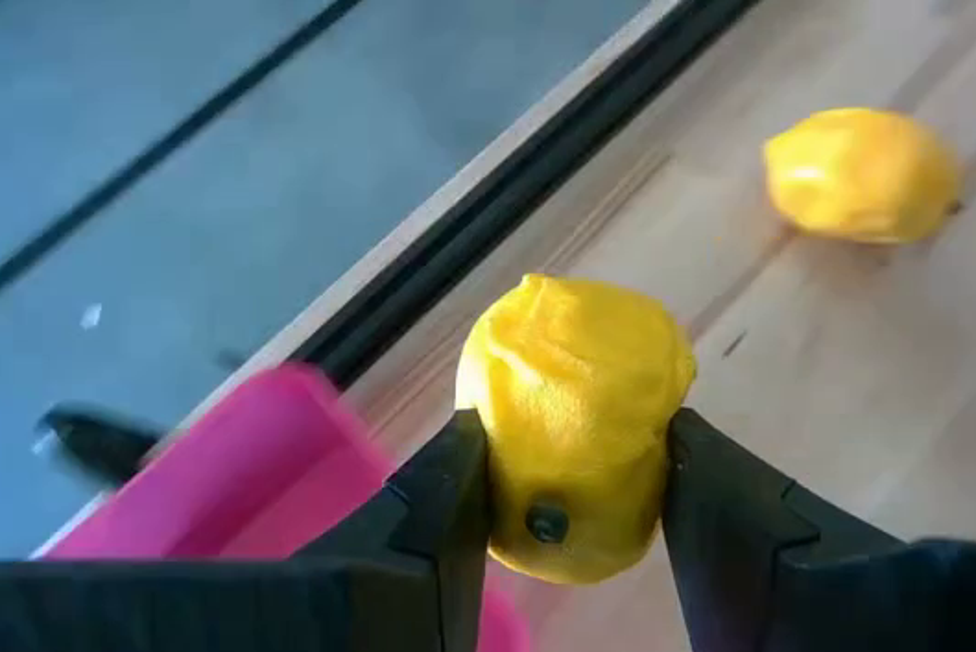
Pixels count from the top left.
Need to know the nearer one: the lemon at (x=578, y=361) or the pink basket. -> The lemon.
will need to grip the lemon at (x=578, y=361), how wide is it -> Approx. 1.4 inches.
